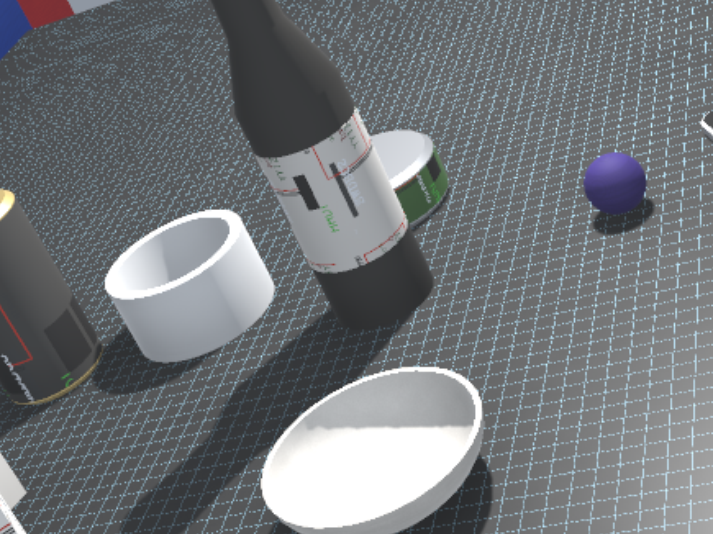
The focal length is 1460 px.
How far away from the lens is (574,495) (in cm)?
62.4

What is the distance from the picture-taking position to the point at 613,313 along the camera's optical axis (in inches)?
28.56

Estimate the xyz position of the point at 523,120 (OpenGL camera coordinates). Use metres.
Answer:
(0.109, 0.096, -0.951)

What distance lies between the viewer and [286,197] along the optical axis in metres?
0.774

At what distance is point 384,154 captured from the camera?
90.7cm

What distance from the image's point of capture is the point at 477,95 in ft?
3.327

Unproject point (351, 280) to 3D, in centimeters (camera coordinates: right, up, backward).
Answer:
(-0.3, -0.8, -79.1)

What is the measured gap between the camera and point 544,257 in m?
0.796

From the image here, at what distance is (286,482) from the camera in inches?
26.94

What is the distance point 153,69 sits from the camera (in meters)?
1.368

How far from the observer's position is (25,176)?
1.260 metres
